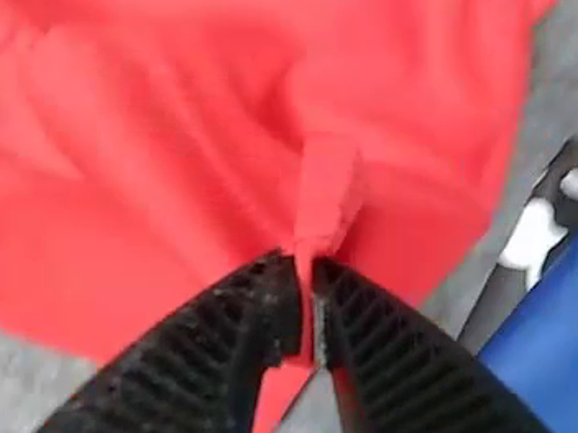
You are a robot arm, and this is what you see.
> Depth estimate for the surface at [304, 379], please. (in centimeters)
26.3 cm.
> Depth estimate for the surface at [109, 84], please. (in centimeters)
21.9 cm.
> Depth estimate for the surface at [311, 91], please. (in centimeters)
23.0 cm.
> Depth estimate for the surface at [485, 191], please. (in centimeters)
23.7 cm.
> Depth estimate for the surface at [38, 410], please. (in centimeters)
27.0 cm.
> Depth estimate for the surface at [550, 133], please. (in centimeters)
23.9 cm.
